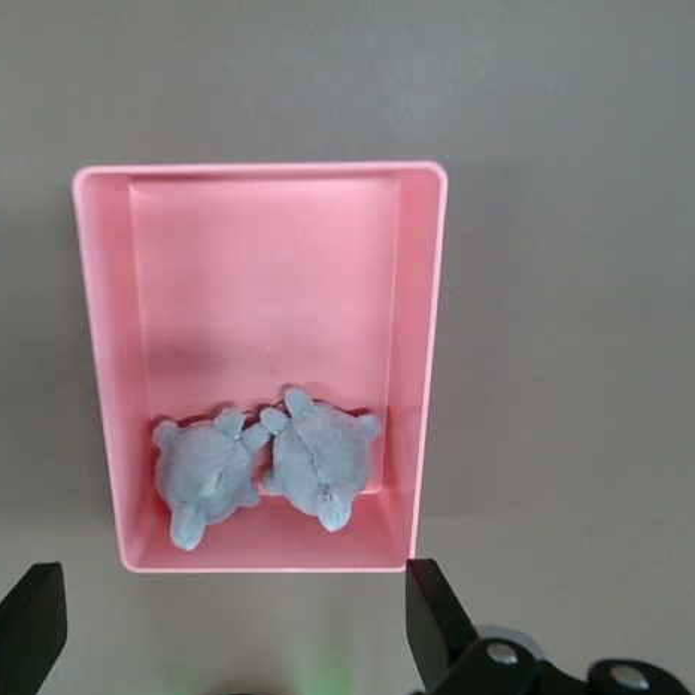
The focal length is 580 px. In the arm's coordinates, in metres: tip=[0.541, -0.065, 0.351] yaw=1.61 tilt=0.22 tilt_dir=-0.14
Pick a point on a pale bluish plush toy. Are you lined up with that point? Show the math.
Pale bluish plush toy: pixel (321, 446)
Where the gripper would land: (272, 294)
Offset right in the picture ≈ 0.041 m
Offset up in the picture ≈ -0.116 m
Picture right, in the arm's axes = (cos(yaw), sin(yaw)) = (cos(1.61), sin(1.61)) = (-0.039, 0.999)
Picture up, in the arm's axes = (-sin(yaw), cos(yaw)) = (-0.999, -0.039)
Move = offset right · picture right + offset up · picture up = 0.041 · (-0.039, 0.999) + (-0.116) · (-0.999, -0.039) = (0.114, 0.045) m
Goal = tip + move = (0.541, -0.065) + (0.114, 0.045) = (0.655, -0.020) m
Distance to move = √(0.114² + 0.045²) = 0.123 m
Lined up (within 0.02 m)? 0.123 ≥ 0.02, so no
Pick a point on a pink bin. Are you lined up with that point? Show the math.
Pink bin: pixel (242, 282)
Where the gripper would land: (272, 294)
Offset right in the picture ≈ -0.026 m
Offset up in the picture ≈ 0.011 m
Picture right, in the arm's axes = (cos(yaw), sin(yaw)) = (cos(1.61), sin(1.61)) = (-0.039, 0.999)
Picture up, in the arm's axes = (-sin(yaw), cos(yaw)) = (-0.999, -0.039)
Move = offset right · picture right + offset up · picture up = -0.026 · (-0.039, 0.999) + 0.011 · (-0.999, -0.039) = (-0.010, -0.026) m
Goal = tip + move = (0.541, -0.065) + (-0.010, -0.026) = (0.531, -0.091) m
Distance to move = √((-0.010)² + (-0.026)²) = 0.028 m
Lined up (within 0.02 m)? 0.028 ≥ 0.02, so no
